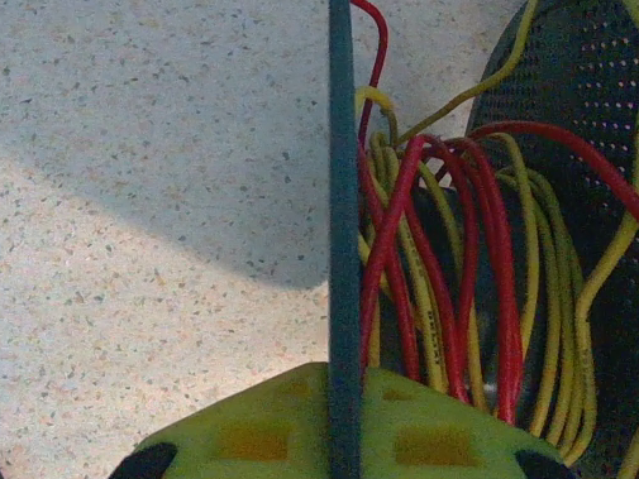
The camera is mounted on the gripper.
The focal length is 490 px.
Figure out whether pixel (335, 41) or pixel (244, 30) is nearer the camera.
=> pixel (335, 41)
Figure out whether pixel (289, 218) or pixel (367, 436) is nearer the camera.
=> pixel (367, 436)
Figure out whether pixel (309, 49) or pixel (222, 461) is nearer the camera.
=> pixel (222, 461)
Distance of pixel (367, 436) relative to pixel (117, 19)? Round it. Don't use digits.
=> twenty-four centimetres
depth of pixel (117, 19)
Round it. Don't use digits.
=> twenty-three centimetres
